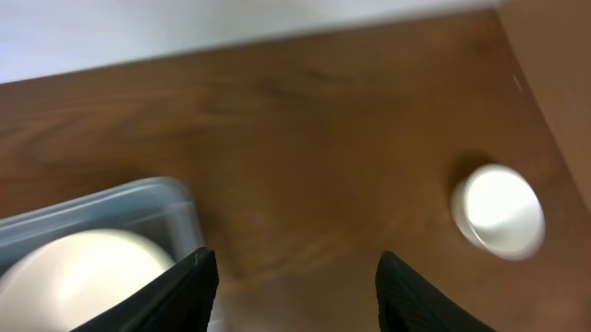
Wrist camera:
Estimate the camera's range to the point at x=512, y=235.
approx. 44.2 cm
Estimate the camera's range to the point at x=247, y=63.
approx. 46.0 cm
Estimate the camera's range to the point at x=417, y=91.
approx. 49.4 cm
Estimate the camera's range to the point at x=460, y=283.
approx. 43.5 cm
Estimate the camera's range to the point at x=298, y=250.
approx. 41.1 cm
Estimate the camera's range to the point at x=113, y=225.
approx. 34.1 cm
